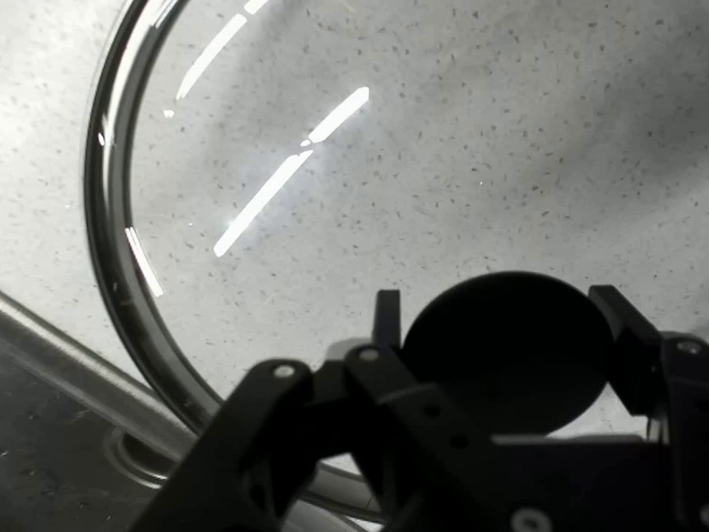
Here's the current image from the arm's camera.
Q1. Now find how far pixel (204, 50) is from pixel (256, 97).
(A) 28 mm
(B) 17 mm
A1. (A)

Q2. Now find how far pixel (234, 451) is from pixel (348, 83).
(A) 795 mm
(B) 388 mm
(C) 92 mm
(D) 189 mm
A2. (D)

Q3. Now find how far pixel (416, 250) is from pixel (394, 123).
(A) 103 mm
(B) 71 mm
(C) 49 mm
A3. (B)

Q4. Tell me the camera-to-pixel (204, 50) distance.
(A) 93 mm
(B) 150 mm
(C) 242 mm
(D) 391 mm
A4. (C)

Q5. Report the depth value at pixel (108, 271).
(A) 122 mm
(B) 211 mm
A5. (B)

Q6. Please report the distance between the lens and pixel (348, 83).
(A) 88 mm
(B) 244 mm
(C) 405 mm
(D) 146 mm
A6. (B)

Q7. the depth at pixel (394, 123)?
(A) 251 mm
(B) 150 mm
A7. (A)

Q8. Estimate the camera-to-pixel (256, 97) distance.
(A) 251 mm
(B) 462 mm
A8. (A)

